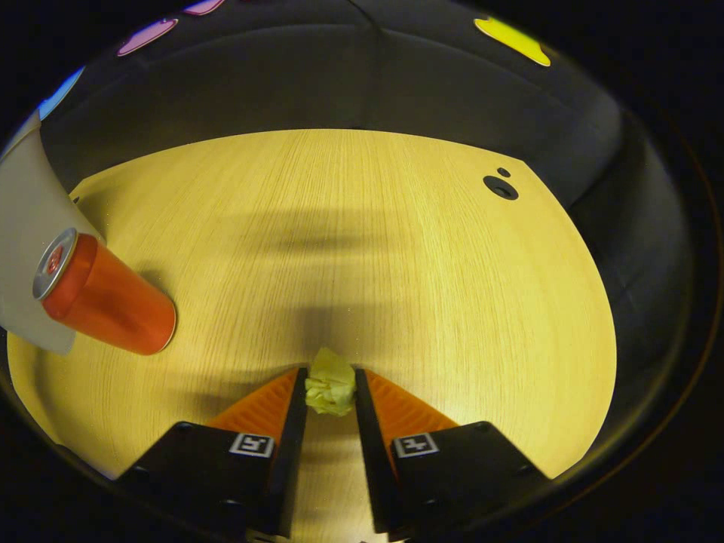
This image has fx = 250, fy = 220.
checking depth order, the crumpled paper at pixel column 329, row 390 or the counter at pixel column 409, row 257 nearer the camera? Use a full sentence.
Between the crumpled paper at pixel column 329, row 390 and the counter at pixel column 409, row 257, the lens is nearest to the crumpled paper.
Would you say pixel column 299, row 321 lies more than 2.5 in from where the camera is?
yep
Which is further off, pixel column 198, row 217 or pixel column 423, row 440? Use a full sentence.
In terms of distance to the camera, between pixel column 198, row 217 and pixel column 423, row 440 the larger belongs to pixel column 198, row 217.
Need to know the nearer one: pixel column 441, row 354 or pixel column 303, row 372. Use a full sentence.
Between pixel column 441, row 354 and pixel column 303, row 372, the one closer to the camera is pixel column 303, row 372.
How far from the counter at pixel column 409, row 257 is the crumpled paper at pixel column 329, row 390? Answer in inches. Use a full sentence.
From the crumpled paper at pixel column 329, row 390 to the counter at pixel column 409, row 257 it is 5.2 in.
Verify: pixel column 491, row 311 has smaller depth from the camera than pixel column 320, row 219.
yep
